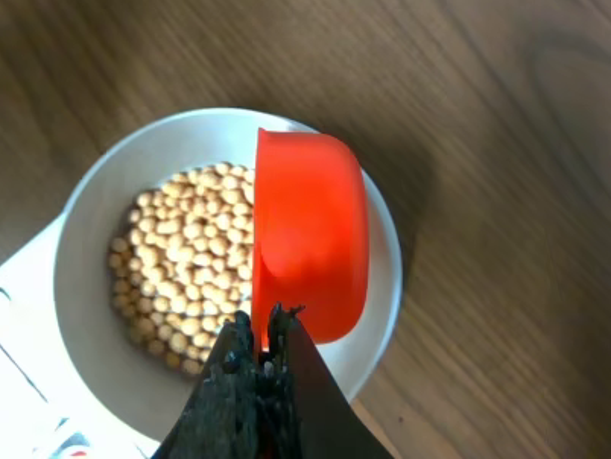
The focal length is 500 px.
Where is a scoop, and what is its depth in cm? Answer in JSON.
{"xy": [310, 205], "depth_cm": 12.8}
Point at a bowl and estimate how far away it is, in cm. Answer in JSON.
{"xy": [202, 137], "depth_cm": 19.4}
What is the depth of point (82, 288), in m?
0.184
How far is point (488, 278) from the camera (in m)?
0.262
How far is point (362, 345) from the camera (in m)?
0.179
